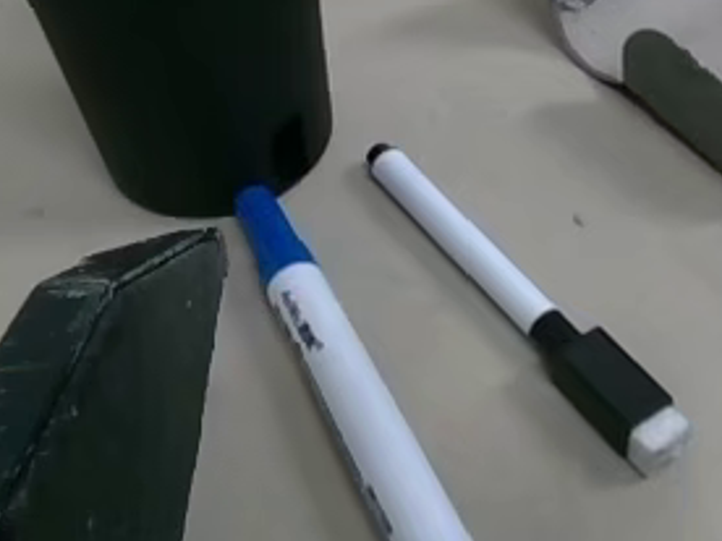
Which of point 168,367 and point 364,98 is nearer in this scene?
point 168,367

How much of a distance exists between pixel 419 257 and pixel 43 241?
86 mm

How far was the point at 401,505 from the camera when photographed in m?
0.178

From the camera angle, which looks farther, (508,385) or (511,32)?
(511,32)

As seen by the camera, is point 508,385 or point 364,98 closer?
point 508,385

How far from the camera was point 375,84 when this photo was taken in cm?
26.7

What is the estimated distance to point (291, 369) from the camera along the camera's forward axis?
213 mm

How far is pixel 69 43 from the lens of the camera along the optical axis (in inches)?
8.31

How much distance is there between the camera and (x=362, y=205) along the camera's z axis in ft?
0.787

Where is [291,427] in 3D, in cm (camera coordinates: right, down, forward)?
(-1.3, 2.9, 20.4)

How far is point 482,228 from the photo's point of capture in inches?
9.11

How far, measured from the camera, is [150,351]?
3.43 inches

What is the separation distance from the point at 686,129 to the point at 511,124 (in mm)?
43

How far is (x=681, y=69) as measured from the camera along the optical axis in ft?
0.748

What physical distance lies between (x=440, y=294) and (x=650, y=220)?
50 millimetres

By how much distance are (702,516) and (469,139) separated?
0.107 meters

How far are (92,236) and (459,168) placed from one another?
8.5 centimetres

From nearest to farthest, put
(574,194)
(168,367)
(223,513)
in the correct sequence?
(168,367) < (223,513) < (574,194)

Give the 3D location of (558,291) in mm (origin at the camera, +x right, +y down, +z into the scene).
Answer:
(42, 4, 217)

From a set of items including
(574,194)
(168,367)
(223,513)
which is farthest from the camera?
(574,194)

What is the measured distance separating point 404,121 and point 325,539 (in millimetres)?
109

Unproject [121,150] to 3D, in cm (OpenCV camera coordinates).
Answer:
(-5.2, -2.7, 23.4)

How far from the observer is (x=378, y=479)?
0.183 metres
